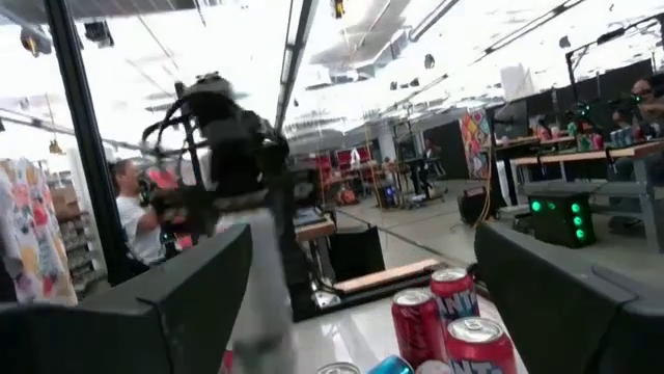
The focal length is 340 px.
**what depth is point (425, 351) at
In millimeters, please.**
Maybe 440 millimeters.

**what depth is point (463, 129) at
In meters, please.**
Looks like 5.261 meters.

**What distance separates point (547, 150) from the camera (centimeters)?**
Maybe 340.2 centimeters.

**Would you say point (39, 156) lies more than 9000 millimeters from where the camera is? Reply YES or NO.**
NO

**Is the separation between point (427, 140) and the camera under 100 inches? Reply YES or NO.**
NO

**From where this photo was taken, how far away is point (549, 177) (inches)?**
Close to 139.7 inches.

